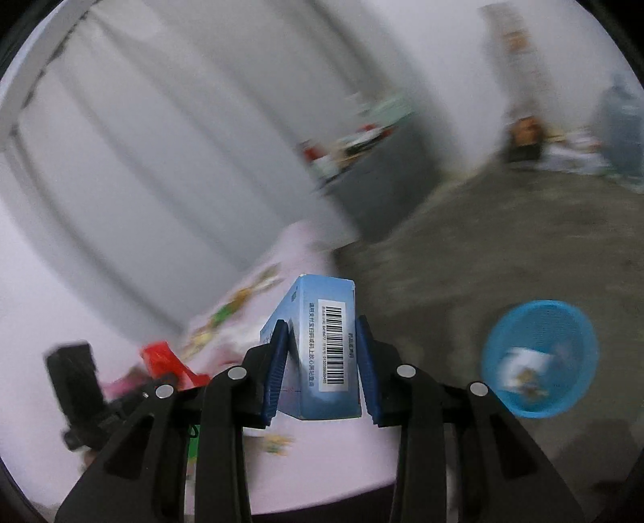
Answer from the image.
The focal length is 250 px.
Operator: Between the point at (398, 263) and the point at (189, 287), which is nearer the lens? Tell me briefly.
Robot: The point at (398, 263), by the look of it.
Operator: Please compute the straight-line distance between the point at (252, 175) and the point at (182, 155). (in inches) Tell me briefly.
Robot: roughly 15.3 inches
Operator: Given 100 inches, is the point at (143, 318) nearer the camera than that? Write 1 for yes and 0 for no.
Robot: 1
Operator: Taking the point at (279, 116) as the reference, how far behind it is the point at (166, 292) in depth (inches)? Tell me briefly.
Robot: By about 7.6 inches.
Operator: How much distance separates the camera from the point at (182, 155) (inches)? Tell me briefly.
Robot: That's 39.8 inches.
